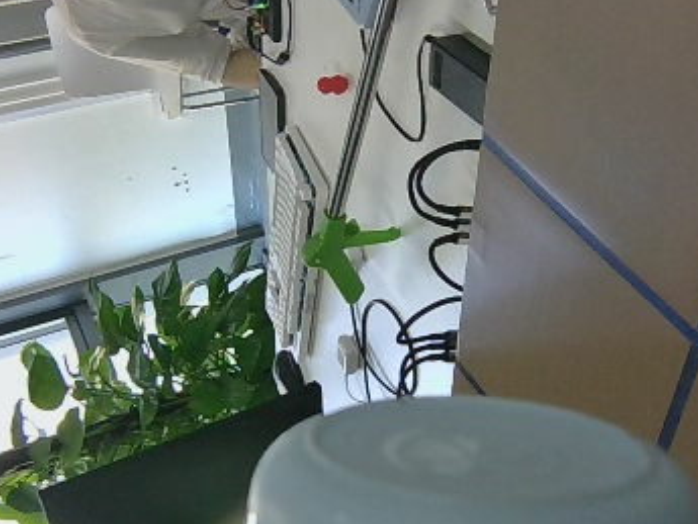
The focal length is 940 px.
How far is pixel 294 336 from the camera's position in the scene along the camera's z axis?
60.54 inches

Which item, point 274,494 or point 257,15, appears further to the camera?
point 257,15

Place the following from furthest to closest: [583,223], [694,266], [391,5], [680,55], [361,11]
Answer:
[361,11] > [391,5] > [583,223] > [694,266] > [680,55]

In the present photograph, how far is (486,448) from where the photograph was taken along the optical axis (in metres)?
0.161

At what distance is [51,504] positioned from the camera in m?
0.945

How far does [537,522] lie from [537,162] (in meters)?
0.522

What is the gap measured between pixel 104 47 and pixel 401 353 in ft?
2.838

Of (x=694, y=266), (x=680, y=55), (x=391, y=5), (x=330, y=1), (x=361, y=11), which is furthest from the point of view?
(x=330, y=1)

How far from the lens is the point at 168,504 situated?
1.040 m

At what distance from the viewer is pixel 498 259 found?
2.391 feet

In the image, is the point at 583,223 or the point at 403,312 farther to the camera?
the point at 403,312

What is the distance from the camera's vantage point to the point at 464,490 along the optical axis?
147 mm

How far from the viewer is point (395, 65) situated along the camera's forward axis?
37.46 inches

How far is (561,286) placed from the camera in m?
0.654

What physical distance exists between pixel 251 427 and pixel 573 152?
56.9 cm

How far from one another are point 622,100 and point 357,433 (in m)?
0.424

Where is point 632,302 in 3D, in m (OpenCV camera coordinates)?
(0.178, 0.026, 0.584)

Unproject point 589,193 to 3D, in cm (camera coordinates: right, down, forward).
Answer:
(15.4, -4.4, 59.3)

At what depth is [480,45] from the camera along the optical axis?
2.624 feet

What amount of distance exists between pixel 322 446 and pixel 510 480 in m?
0.032

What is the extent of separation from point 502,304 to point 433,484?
60.5 centimetres

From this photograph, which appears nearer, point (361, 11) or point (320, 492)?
point (320, 492)

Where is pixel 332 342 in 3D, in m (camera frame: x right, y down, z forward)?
(-0.024, 0.122, 1.413)
